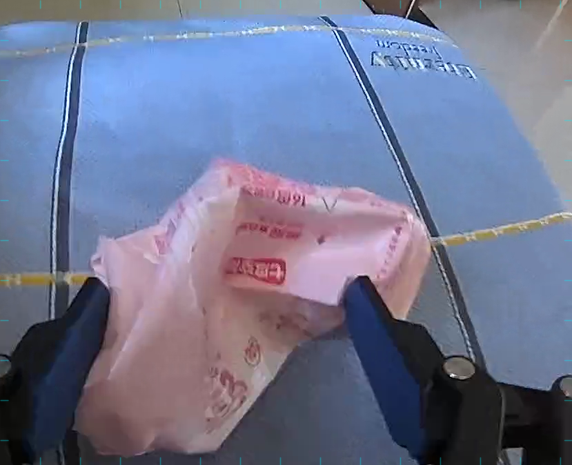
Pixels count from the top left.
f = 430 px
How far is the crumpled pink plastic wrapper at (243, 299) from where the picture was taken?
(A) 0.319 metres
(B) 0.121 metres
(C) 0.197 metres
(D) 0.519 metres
B

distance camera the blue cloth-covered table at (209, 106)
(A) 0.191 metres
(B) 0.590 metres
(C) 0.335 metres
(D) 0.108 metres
A

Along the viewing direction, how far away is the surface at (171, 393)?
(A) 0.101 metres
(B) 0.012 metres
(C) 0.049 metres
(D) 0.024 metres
A

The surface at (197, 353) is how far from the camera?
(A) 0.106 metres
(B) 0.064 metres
A

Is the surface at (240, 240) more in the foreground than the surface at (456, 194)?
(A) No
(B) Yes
B

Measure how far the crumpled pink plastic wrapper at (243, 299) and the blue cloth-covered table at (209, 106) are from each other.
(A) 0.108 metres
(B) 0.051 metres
A

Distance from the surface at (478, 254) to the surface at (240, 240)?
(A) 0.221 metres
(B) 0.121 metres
B

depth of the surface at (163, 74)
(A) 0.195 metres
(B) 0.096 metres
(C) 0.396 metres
A

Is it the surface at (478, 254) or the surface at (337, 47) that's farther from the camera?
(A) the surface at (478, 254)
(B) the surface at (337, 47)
B

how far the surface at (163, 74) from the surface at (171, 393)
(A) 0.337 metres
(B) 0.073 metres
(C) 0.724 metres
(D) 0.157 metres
D

